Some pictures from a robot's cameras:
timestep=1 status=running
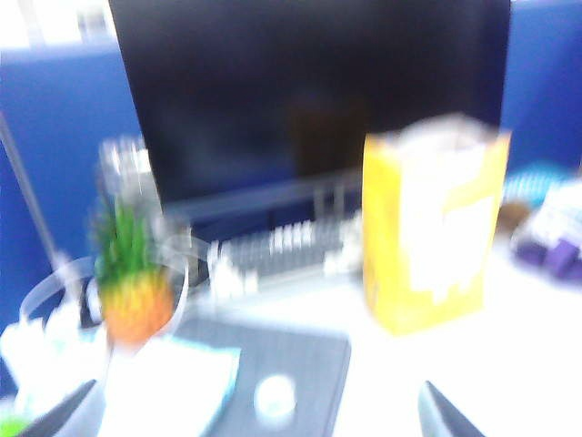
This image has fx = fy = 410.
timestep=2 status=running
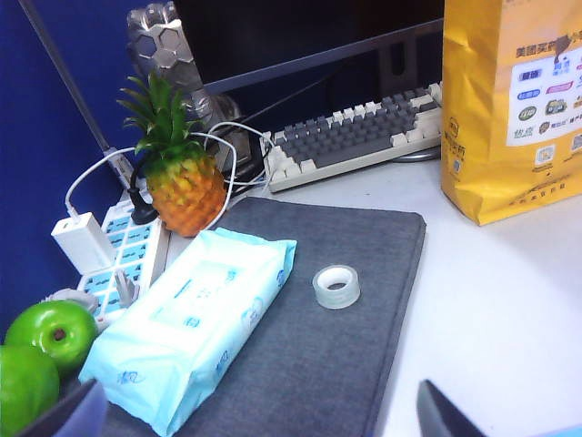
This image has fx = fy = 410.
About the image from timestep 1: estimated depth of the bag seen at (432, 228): 493 mm
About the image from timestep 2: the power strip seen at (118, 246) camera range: 570 mm
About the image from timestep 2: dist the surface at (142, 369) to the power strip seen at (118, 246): 268 mm
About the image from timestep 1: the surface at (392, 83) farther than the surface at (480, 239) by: 134 mm
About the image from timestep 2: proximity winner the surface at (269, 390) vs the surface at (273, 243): The surface at (269, 390)
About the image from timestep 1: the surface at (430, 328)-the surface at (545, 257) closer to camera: The surface at (430, 328)
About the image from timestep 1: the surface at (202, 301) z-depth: 698 mm
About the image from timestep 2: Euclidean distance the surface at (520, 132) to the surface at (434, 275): 167 mm
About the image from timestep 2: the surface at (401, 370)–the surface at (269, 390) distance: 118 mm
